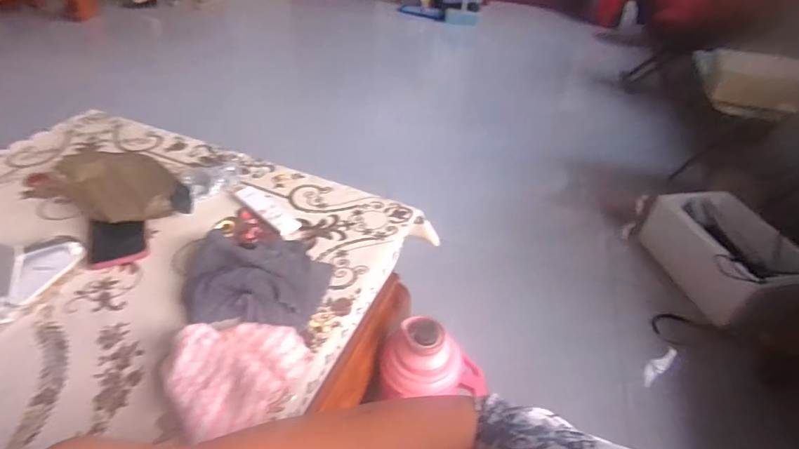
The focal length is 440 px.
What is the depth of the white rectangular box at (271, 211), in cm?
74.4
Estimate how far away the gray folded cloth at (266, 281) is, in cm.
61.3
